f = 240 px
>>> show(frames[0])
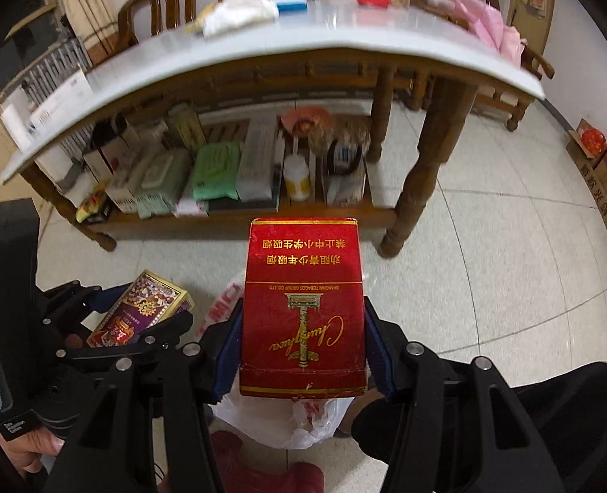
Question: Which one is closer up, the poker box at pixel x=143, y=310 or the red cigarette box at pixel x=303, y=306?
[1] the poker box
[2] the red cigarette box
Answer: [2]

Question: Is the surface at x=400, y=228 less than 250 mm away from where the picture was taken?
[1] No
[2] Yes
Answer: [1]

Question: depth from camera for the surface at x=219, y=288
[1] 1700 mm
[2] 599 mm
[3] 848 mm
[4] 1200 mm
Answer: [2]

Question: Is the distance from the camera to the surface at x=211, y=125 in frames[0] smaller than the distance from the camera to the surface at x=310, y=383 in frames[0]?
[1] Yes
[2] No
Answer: [2]

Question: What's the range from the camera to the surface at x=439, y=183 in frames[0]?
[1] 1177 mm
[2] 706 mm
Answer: [2]

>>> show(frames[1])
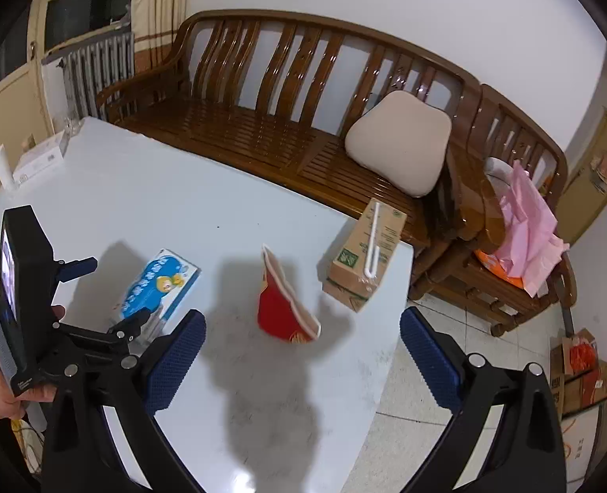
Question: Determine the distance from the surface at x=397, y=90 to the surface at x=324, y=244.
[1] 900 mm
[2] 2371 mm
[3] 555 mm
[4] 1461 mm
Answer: [1]

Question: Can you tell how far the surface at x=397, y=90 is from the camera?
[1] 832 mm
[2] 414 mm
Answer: [1]

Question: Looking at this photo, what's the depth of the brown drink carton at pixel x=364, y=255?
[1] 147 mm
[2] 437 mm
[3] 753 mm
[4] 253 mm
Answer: [4]

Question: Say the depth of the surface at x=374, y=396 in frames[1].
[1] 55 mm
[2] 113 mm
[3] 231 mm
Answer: [3]

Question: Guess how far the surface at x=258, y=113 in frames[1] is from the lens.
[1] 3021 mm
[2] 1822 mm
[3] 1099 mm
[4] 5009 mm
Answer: [3]

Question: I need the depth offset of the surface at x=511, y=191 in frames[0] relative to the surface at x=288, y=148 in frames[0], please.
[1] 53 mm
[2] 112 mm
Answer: [2]

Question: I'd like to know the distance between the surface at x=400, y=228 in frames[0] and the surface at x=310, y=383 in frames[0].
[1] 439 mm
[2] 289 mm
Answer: [1]

